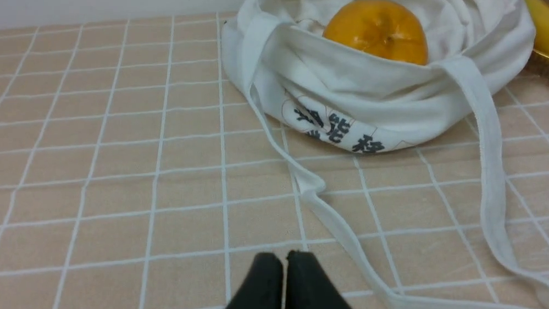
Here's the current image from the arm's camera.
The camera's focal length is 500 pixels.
> Give me the range from the camera to the bag seen at (360, 100). Report lengths in cm. A rough figure will do.
33
> Measure point (377, 99) to point (78, 178), straight line. Report lengths in cm. A rough figure will do.
22
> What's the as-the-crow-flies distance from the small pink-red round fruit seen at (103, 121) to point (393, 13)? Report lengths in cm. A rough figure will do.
can't see any small pink-red round fruit
> Point (356, 122) is less than 71 centimeters from camera, true? Reply YES or NO.
YES
